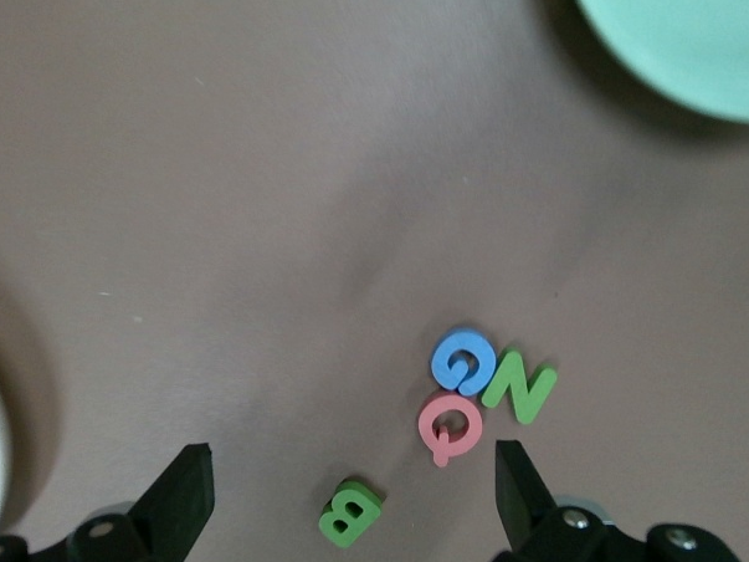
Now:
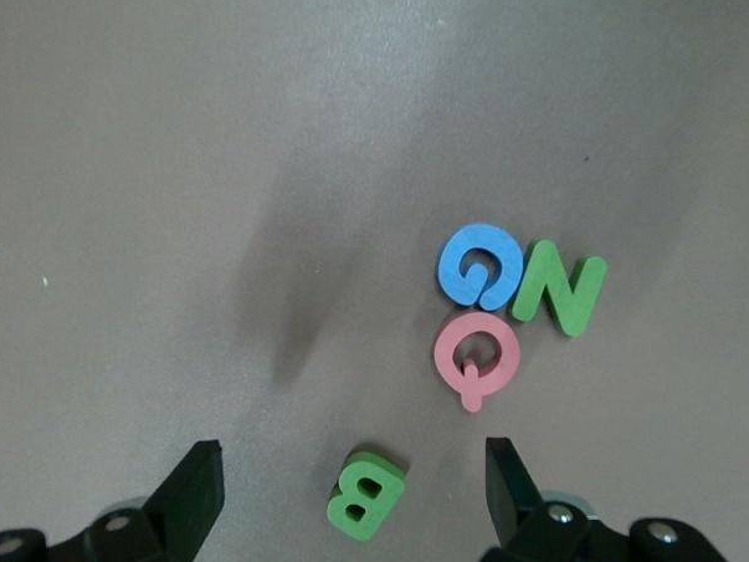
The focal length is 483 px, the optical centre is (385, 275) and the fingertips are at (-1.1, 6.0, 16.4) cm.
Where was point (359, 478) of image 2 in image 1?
[347, 501]
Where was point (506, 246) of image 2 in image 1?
[484, 352]
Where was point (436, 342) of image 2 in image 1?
[421, 411]
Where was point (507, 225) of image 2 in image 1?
[488, 336]
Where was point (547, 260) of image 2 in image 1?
[513, 366]
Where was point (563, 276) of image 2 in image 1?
[523, 379]
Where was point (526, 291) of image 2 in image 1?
[494, 386]
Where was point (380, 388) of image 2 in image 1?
[374, 437]
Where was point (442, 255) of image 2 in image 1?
[437, 350]
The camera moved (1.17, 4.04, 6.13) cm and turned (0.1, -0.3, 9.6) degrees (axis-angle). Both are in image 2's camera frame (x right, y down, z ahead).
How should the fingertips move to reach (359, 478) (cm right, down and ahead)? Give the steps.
Match in image 1: (347, 501)
Lens distortion: small
With the camera's turn undone = (347, 501) rotated by (-0.1, 0.3, -9.6) degrees = (388, 505)
Shift in x = 388 - 359 = 29 px
Pixels from centre = 388 - 385 = 3 px
Depth = (focal length * move right - pixels from centre * move ahead) / shift = (483 * 1.17 - 3 * 6.13) / 29 = (565.11 - 18.39) / 29 = 546.72 / 29 = 18.9 cm
Right of the camera = (x - centre x) * depth / focal length = (359 - 385) * 18.9 / 483 = -1.0 cm
Down from the camera = (y - centre y) * depth / focal length = (478 - 275) * 18.9 / 483 = 7.9 cm
From the fingertips = (right, down, depth) - fingertips = (-1.0, 7.9, 18.9) - (-1.1, 6.0, 16.4) = (0.1, 1.9, 2.5) cm
Would closing now pinch that exact spot? no
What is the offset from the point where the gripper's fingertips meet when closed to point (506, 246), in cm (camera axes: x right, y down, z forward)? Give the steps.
Match in image 1: (484, 352)
Lens distortion: small
With the camera's turn undone = (484, 352) rotated by (-0.1, 0.3, -9.6) degrees = (498, 335)
Shift in y = 335 - 246 = 89 px
Pixels from centre = 335 - 275 = 60 px
Depth = (focal length * move down - pixels from centre * move ahead) / shift = (483 * 4.04 - 60 * 6.13) / 89 = (1951.32 - 367.8) / 89 = 1583.52 / 89 = 17.8 cm
Right of the camera = (x - centre x) * depth / focal length = (506 - 385) * 17.8 / 483 = 4.5 cm
Down from the camera = (y - centre y) * depth / focal length = (246 - 275) * 17.8 / 483 = -1.1 cm
From the fingertips = (right, down, depth) - fingertips = (4.5, -1.1, 17.8) - (-1.1, 6.0, 16.4) = (5.6, -7.1, 1.4) cm
Would closing now pinch that exact spot? no
